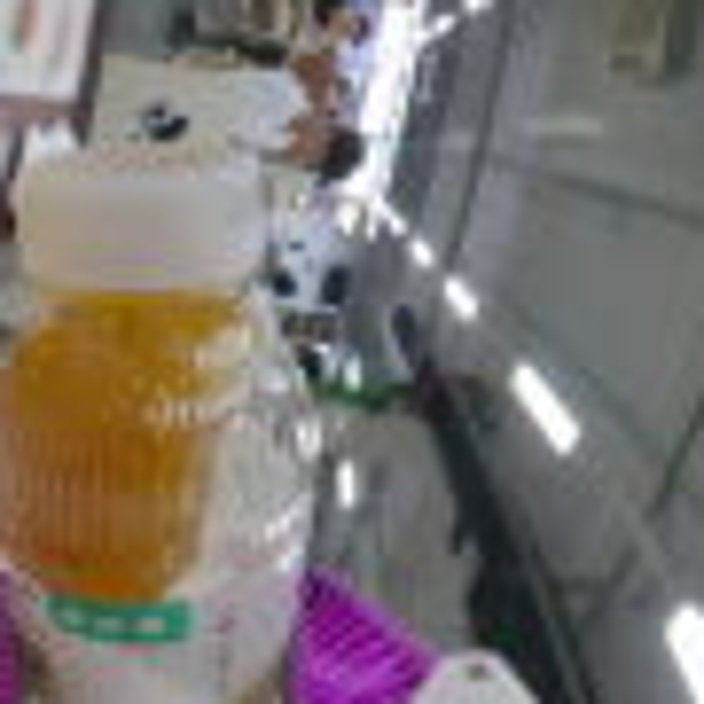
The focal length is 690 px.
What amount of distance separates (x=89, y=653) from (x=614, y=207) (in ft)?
18.425

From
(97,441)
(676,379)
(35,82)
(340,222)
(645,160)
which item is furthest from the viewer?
(340,222)

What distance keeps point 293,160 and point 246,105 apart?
285mm

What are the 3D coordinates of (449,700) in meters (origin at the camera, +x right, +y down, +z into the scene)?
(0.018, 0.054, 0.096)

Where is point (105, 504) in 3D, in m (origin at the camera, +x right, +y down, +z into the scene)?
(-0.032, 0.021, 0.085)

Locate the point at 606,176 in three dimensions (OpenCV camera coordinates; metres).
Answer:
(2.163, -1.357, 5.224)

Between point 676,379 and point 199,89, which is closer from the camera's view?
point 199,89

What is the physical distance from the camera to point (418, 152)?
7.753 m

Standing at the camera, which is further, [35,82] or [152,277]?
[35,82]

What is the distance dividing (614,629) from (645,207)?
2946 millimetres

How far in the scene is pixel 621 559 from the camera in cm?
435.4

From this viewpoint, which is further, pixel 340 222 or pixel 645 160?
pixel 340 222

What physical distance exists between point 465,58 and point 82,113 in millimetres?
7707

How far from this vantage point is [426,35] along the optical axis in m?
7.375

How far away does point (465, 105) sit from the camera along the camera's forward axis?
7.529 meters

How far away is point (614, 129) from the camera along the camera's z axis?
5092mm

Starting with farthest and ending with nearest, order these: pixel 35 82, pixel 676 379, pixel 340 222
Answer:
pixel 340 222
pixel 676 379
pixel 35 82

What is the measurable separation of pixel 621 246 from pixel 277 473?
5.389m

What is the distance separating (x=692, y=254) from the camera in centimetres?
414.4

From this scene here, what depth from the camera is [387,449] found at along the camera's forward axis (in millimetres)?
7363

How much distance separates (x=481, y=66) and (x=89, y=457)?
818.4cm

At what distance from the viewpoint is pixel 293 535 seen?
10.4 cm

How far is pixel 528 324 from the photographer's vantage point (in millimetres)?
6322
